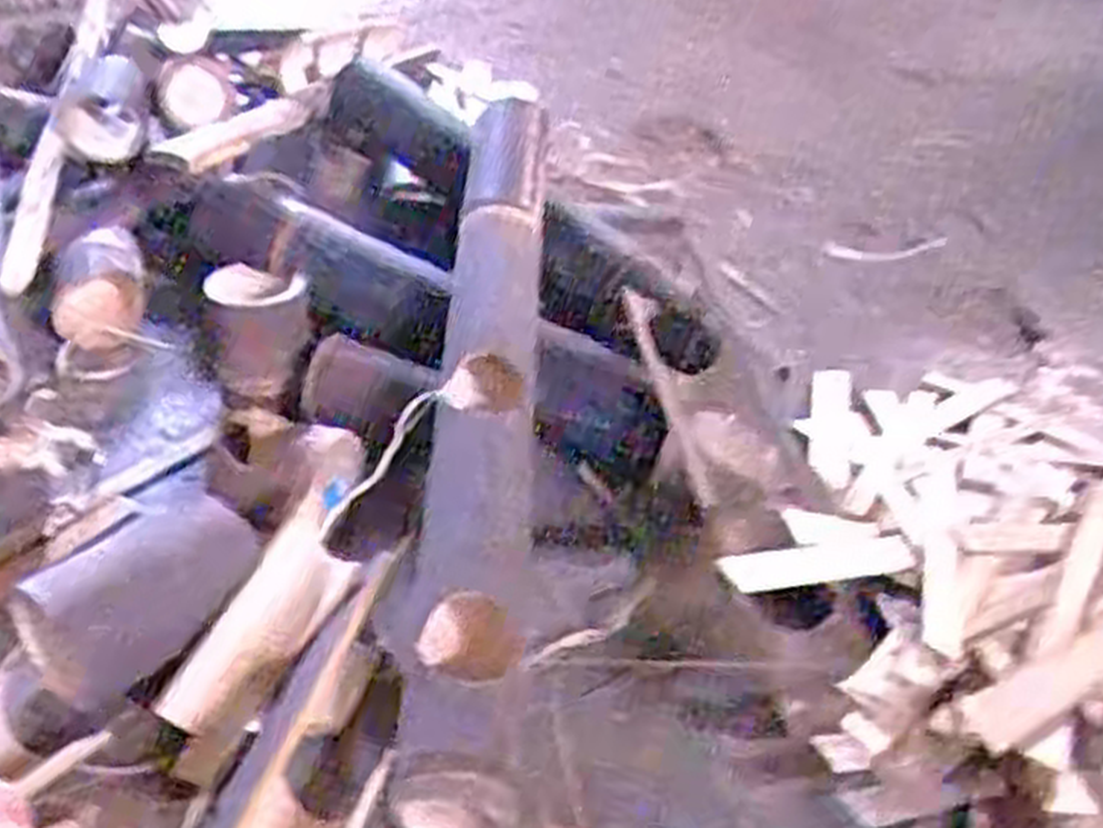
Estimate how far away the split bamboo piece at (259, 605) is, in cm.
68.6
